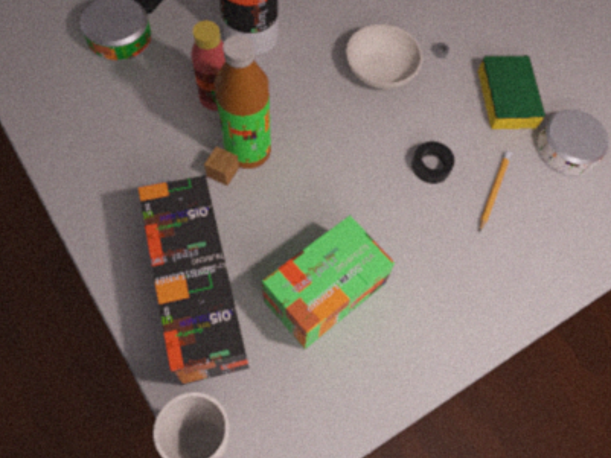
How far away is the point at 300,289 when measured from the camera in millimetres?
633

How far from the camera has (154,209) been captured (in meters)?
0.668

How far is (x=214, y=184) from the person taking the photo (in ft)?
2.498

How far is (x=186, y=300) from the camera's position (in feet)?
2.046

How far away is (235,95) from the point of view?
25.65 inches

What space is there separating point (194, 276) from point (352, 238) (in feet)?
0.566

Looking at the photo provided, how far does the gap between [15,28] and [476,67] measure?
62.8 cm

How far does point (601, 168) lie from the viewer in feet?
2.606

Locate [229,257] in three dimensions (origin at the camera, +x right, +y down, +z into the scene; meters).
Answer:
(-0.089, 0.035, 0.719)

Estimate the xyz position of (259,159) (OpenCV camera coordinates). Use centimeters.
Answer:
(-5.6, -8.6, 76.1)

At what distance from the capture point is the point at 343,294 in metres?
0.632

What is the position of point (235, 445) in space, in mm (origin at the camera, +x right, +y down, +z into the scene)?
(-73, 225, 626)

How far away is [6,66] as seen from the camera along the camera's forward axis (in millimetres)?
827

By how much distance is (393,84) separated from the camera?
31.49 inches

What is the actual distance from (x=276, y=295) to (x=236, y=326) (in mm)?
51
